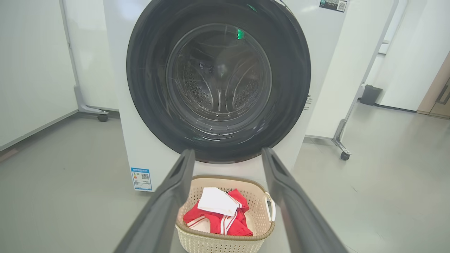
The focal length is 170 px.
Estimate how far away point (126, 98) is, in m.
0.520
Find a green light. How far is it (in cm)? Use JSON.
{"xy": [239, 31], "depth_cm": 42.8}
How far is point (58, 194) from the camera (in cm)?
51.9
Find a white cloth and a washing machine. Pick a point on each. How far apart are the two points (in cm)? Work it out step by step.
White cloth: at (216, 202), depth ≈ 53.1 cm
Washing machine: at (220, 60), depth ≈ 50.1 cm
Difference across the image ≈ 42.8 cm
Depth difference = 53.1 − 50.1 = 3.0 cm
Straight-line distance = √(difference across the image² + depth difference²) = √(42.8² + 3.0²) = 42.9 cm
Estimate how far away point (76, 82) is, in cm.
100.8
